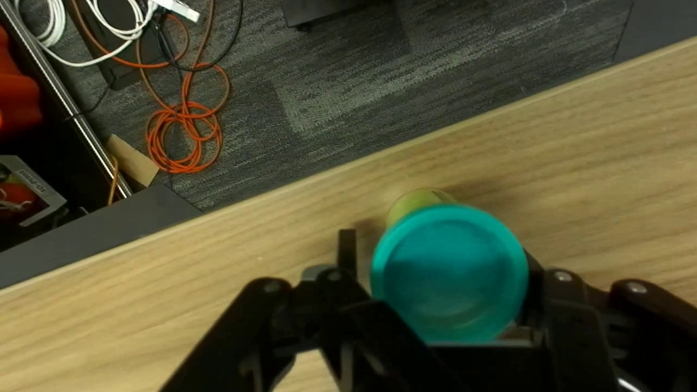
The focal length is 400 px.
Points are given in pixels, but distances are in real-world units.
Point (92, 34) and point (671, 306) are 149cm apart.
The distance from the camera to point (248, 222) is 19cm.
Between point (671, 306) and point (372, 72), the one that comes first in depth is point (671, 306).
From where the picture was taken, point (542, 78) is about 116cm away.
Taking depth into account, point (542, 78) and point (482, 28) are 23cm apart.
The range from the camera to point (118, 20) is 119cm.
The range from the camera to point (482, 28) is 114cm.
